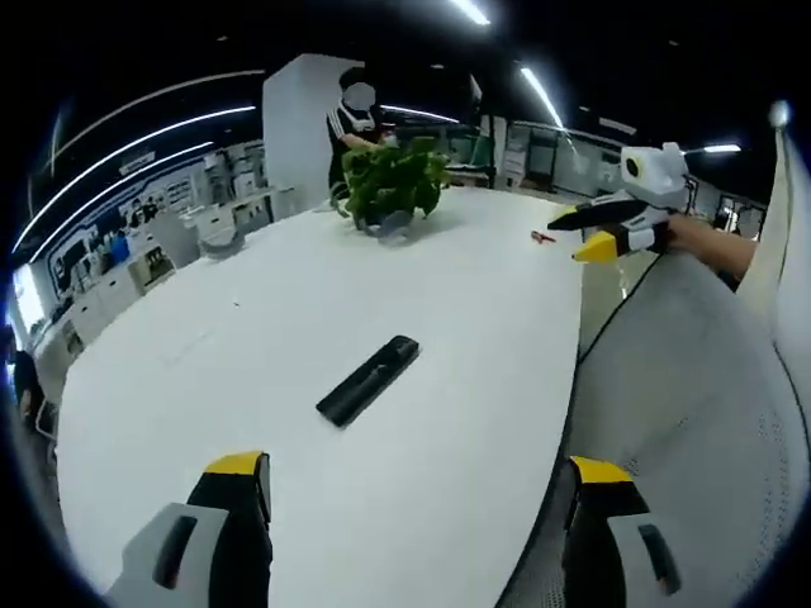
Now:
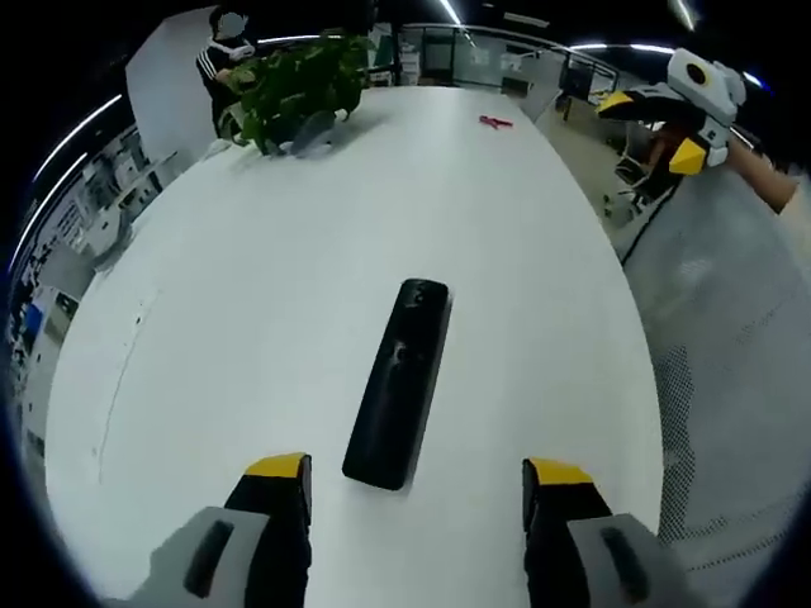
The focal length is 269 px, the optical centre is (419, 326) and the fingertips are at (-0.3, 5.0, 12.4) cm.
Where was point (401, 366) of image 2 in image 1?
[376, 376]
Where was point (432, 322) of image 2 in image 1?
[401, 360]
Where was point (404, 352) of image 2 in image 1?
[382, 369]
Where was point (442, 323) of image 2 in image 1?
[407, 364]
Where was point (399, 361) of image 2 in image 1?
[377, 373]
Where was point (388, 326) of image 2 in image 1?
[376, 354]
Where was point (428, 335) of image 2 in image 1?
[395, 366]
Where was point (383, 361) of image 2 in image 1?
[365, 370]
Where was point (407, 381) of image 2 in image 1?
[371, 385]
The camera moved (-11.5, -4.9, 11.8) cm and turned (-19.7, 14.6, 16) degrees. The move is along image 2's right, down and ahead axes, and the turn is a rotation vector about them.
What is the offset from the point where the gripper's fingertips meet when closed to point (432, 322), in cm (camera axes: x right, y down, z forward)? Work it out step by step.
In image 1: (401, 360)
Lens distortion: small
Corrected for the turn = (401, 360) rotated by (19.7, -14.6, -16) degrees = (326, 281)
Disparity in x = 326 − 432 = -106 px
Pixels from centre = 326 − 419 = -93 px
Depth = (focal length × move right − pixels from centre × move ahead) ÷ disparity = (269 × (-11.5) − (-93) × 11.8) ÷ (-106) = (-3093.5 − (-1097.4)) ÷ (-106) = -1996.1 ÷ (-106) = 18.8 cm
Right of the camera = (x − centre x) × depth ÷ focal length = (432 − 419) × 18.8 ÷ 269 = 0.9 cm
Down from the camera = (y − centre y) × depth ÷ focal length = (322 − 326) × 18.8 ÷ 269 = -0.3 cm
Offset = (right, down, depth) − fingertips = (0.9, -0.3, 18.8) − (-0.3, 5.0, 12.4) = (1.2, -5.3, 6.4) cm
Between the fingers? no
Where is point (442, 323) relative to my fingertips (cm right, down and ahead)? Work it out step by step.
In image 1: (407, 364)
Lens distortion: small
Corrected for the turn = (407, 364) rotated by (19.7, -14.6, -16) degrees = (334, 283)
Disparity in x = 334 − 442 = -108 px
Pixels from centre = 334 − 419 = -85 px
Depth = (focal length × move right − pixels from centre × move ahead) ÷ disparity = (269 × (-11.5) − (-85) × 11.8) ÷ (-108) = (-3093.5 − (-1003)) ÷ (-108) = -2090.5 ÷ (-108) = 19.4 cm
Right of the camera = (x − centre x) × depth ÷ focal length = (442 − 419) × 19.4 ÷ 269 = 1.7 cm
Down from the camera = (y − centre y) × depth ÷ focal length = (323 − 326) × 19.4 ÷ 269 = -0.2 cm
Offset = (right, down, depth) − fingertips = (1.7, -0.2, 19.4) − (-0.3, 5.0, 12.4) = (2.0, -5.2, 7.0) cm
Between the fingers? no
